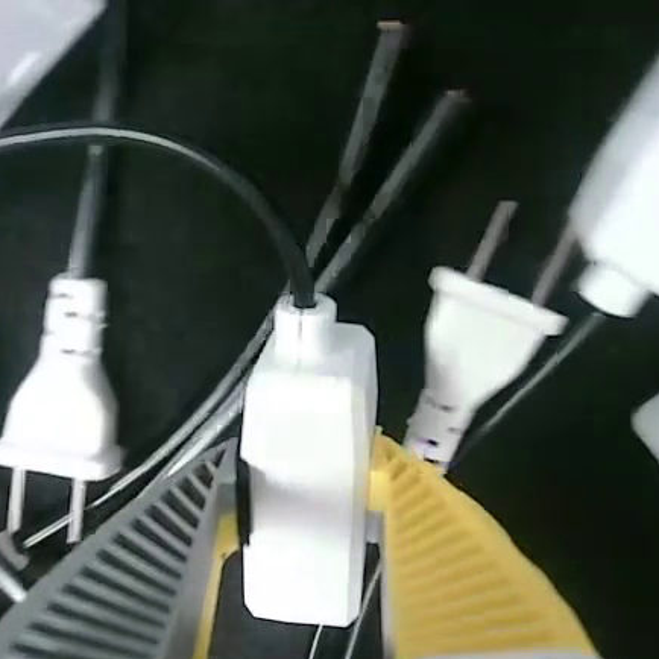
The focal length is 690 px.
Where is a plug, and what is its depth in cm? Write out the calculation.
Pixel: (59, 424)
Edge pixels: (17, 392), (116, 428)
Span in pixels = sqrt((116 - 17)^2 + (428 - 392)^2) = 105 px
Real span: about 2.0 cm
Distance = focal length * real span / span in pixels = 690 * 2.0 / 105 = 13.1 cm
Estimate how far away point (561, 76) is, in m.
0.125
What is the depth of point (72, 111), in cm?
13.1
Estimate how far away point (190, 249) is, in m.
0.135
